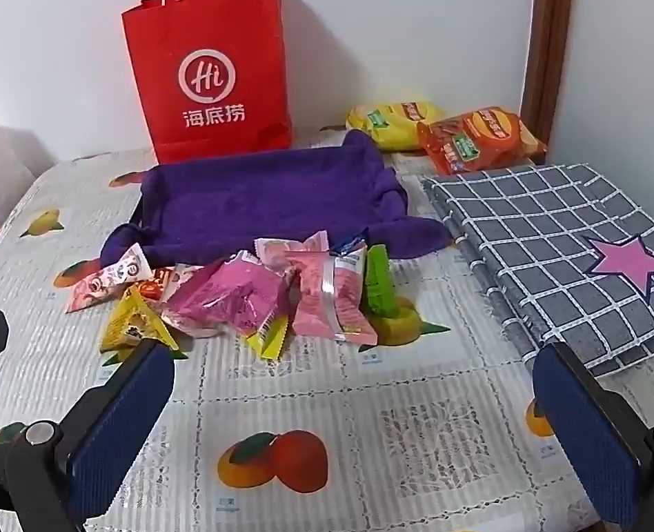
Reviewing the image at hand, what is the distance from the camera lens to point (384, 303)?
0.38 m

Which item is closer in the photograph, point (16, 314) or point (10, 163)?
point (16, 314)

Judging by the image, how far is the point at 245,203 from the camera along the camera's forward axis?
0.56 metres

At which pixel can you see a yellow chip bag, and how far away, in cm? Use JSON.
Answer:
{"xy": [394, 121], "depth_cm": 63.9}

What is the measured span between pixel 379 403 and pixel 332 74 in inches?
22.33

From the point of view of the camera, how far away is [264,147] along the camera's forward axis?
64.4 centimetres

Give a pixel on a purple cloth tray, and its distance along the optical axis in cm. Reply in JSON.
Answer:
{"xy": [270, 201], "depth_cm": 55.8}

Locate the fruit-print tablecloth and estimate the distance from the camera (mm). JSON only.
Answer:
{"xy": [346, 415], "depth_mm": 325}

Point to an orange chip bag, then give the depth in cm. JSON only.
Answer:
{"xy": [477, 139], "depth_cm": 57.9}

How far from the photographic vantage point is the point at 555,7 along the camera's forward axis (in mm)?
568

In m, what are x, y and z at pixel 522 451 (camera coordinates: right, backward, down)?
(0.147, -0.283, 0.148)

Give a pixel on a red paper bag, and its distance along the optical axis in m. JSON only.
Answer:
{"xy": [215, 76], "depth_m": 0.549}

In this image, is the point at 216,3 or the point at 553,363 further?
the point at 216,3

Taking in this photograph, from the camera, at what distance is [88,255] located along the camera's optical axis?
19.53 inches

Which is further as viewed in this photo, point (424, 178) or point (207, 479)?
point (424, 178)

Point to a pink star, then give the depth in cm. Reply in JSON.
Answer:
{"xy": [637, 262], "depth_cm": 38.0}

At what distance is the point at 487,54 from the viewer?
2.211 ft

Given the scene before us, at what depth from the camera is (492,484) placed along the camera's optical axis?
0.27m

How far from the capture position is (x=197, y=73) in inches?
21.33

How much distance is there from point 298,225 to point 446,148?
244 millimetres

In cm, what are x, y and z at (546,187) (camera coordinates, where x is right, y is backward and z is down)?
(29.5, -51.1, -10.1)

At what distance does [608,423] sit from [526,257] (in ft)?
1.21

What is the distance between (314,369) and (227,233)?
228mm
